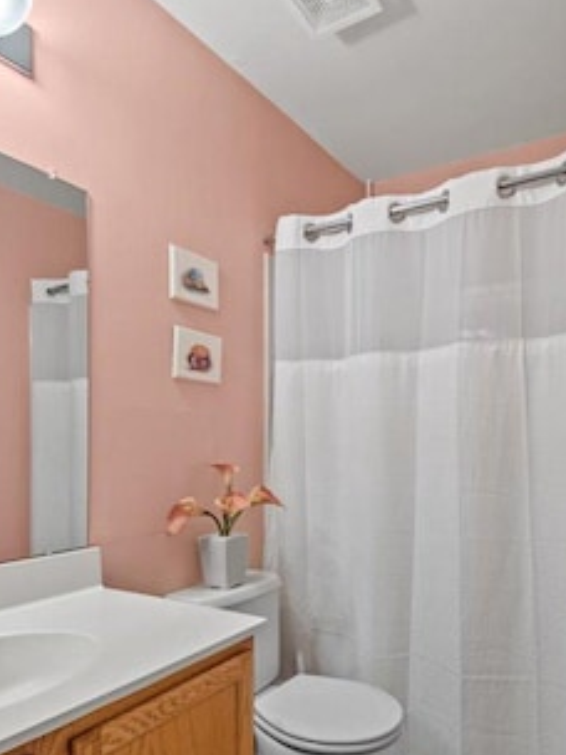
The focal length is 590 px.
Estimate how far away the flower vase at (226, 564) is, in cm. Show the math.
Endpoints: (223, 535), (223, 589)
Actual size ≈ 16.7 cm
Size in pixels = 589 − 535 = 54 px
Depth = focal length × actual size / size in pixels = 590 × 16.7 / 54 = 182.5 cm
